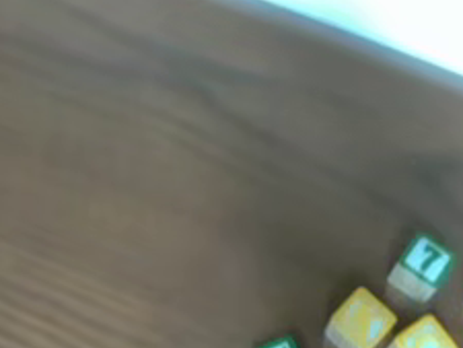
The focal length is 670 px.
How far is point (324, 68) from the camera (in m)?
0.53
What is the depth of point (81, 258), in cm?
43.4
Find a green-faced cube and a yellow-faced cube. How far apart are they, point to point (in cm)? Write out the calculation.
Green-faced cube: at (418, 276), depth ~ 42.0 cm
Yellow-faced cube: at (363, 322), depth ~ 40.2 cm
Offset across the image ~ 4.5 cm
Depth offset = 42.0 - 40.2 = 1.8 cm
Straight-line distance = sqrt(offset across the image**2 + depth offset**2) = sqrt(4.5**2 + 1.8**2) = 4.8 cm
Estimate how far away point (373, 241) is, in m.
0.46
